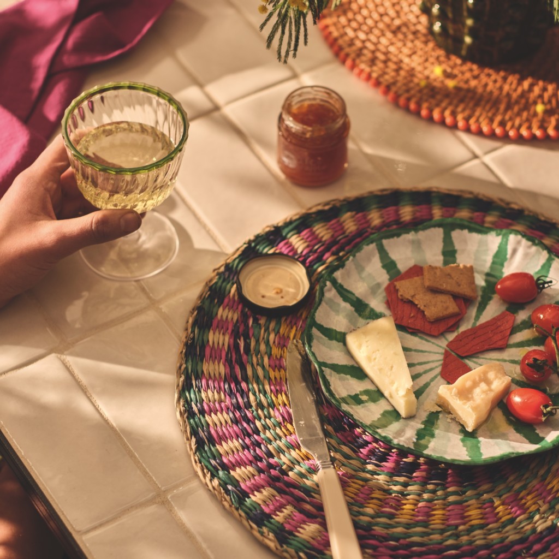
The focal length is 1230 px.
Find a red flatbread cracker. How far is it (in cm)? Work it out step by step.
Pixel: (414, 311)
Opposite edges: (385, 288), (452, 329)
Apparent size = √((452 − 385)² + (329 − 288)²) = 79 px
Real size ≈ 5.2 cm
Depth = focal length × real size ÷ apparent size = 1230 × 5.2 ÷ 79 = 81.0 cm
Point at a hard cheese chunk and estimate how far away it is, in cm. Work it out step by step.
Pixel: (385, 362)
Opposite edges: (366, 325), (411, 416)
Apparent size = √((411 − 366)² + (416 − 325)²) = 102 px
Real size ≈ 6.4 cm
Depth = focal length × real size ÷ apparent size = 1230 × 6.4 ÷ 102 = 77.2 cm
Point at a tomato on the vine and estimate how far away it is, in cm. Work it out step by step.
Pixel: (521, 286)
Opposite edges: (494, 290), (553, 282)
Apparent size = √((553 − 494)² + (290 − 282)²) = 60 px
Real size ≈ 3.8 cm
Depth = focal length × real size ÷ apparent size = 1230 × 3.8 ÷ 60 = 77.9 cm
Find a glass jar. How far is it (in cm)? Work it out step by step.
Pixel: (312, 136)
Opposite edges: (311, 185), (315, 85)
Apparent size = √((315 − 311)² + (185 − 85)²) = 100 px
Real size ≈ 7.2 cm
Depth = focal length × real size ÷ apparent size = 1230 × 7.2 ÷ 100 = 88.6 cm
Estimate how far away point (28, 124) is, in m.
0.94
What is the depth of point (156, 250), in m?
0.88
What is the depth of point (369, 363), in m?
0.77
